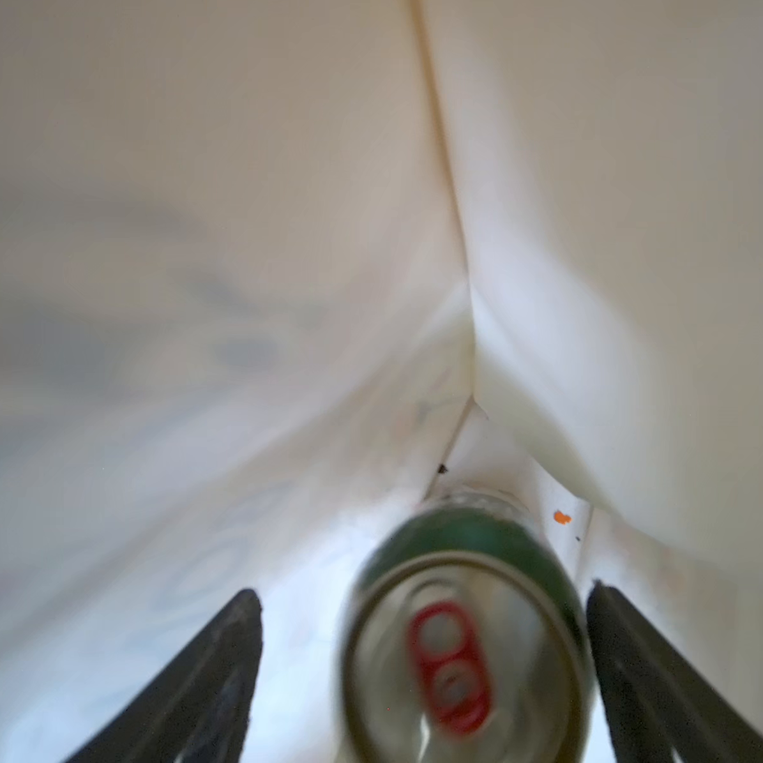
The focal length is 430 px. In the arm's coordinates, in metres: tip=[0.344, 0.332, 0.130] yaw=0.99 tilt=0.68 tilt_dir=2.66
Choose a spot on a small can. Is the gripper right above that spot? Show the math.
Small can: at (464, 660)
Going straight down, the gripper lands at: (422, 613)
Offset right in the image ≈ 0.009 m
Offset up in the image ≈ -0.007 m
Image right, in the arm's axes = (cos(yaw), sin(yaw)) = (cos(0.99), sin(0.99)) = (0.549, 0.836)
Image up, in the arm's axes = (-sin(yaw), cos(yaw)) = (-0.836, 0.549)
Move = offset right × image right + offset up × image up = 0.009 × (0.549, 0.836) + (-0.007) × (-0.836, 0.549) = (0.011, 0.004) m
Goal = tip + move = (0.344, 0.332) + (0.011, 0.004) = (0.355, 0.336) m
Distance to move = √(0.011² + 0.004²) = 0.012 m
Lined up (within 0.02 m)? 0.012 < 0.02, so yes
